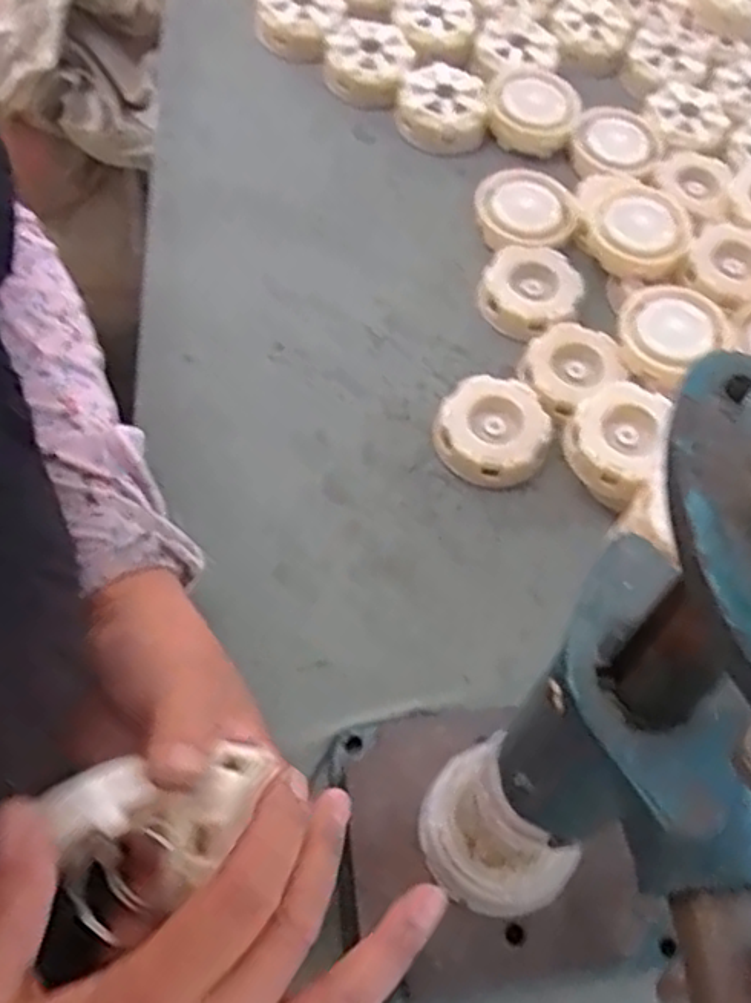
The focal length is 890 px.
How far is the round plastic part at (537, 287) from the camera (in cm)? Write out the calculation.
Endpoints: (477, 291), (584, 291)
Actual span ≈ 6.5 cm
Apparent span = 584 − 477 = 107 px
Depth = focal length × actual span ÷ apparent span = 890 × 6.5 ÷ 107 = 54.1 cm
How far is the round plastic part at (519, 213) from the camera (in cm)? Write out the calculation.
Endpoints: (473, 210), (578, 210)
Actual span ≈ 6.7 cm
Apparent span = 578 − 473 = 105 px
Depth = focal length × actual span ÷ apparent span = 890 × 6.7 ÷ 105 = 56.8 cm
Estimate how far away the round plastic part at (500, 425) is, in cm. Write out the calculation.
Endpoints: (432, 431), (554, 431)
Actual span ≈ 6.7 cm
Apparent span = 554 − 432 = 122 px
Depth = focal length × actual span ÷ apparent span = 890 × 6.7 ÷ 122 = 48.9 cm
